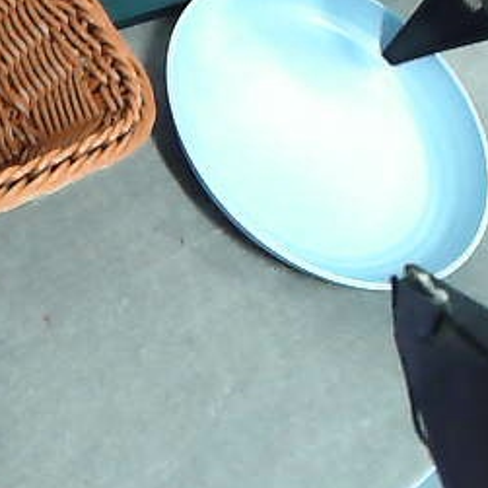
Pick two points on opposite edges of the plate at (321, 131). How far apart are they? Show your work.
Physical size ≈ 19.9 cm
Edges: (190, 1), (463, 262)
Size in pixels = √((463 - 190)² + (262 - 1)²) = 378 px
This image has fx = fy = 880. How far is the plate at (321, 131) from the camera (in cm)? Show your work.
Depth = focal length · physical size / size in pixels = 880 · 19.9 / 378 = 46.3 cm
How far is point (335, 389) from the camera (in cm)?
41.4
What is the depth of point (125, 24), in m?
0.472
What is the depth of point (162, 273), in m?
0.411
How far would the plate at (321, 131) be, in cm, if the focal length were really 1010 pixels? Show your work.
Depth = focal length · physical size / size in pixels = 1010 · 19.9 / 378 = 53.2 cm
